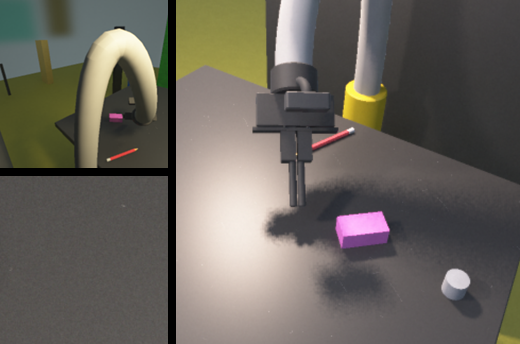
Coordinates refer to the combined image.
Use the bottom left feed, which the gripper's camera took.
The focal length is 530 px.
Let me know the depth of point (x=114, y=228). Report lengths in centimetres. 25.0 centimetres
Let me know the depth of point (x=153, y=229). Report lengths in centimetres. 25.3 centimetres
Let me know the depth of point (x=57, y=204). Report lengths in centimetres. 25.6 centimetres
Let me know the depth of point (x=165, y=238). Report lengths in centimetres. 24.9 centimetres
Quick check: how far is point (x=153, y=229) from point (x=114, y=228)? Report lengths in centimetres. 1.8 centimetres
